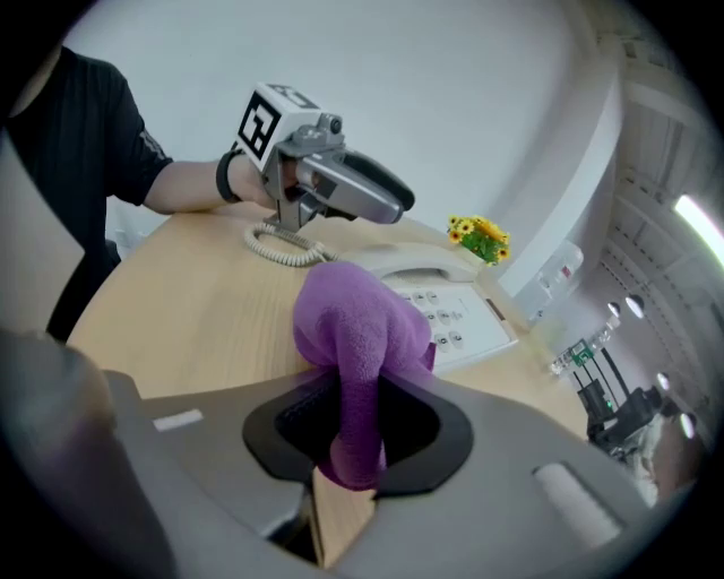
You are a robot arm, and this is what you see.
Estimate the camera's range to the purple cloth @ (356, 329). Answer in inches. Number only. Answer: 3.8
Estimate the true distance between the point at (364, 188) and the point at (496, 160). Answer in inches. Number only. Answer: 38.6
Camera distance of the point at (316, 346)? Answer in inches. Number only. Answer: 4.2
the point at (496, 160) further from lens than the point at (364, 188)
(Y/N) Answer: Y
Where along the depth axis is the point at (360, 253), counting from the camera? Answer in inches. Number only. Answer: 8.2
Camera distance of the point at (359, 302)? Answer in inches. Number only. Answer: 4.1
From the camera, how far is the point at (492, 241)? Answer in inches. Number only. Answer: 15.0
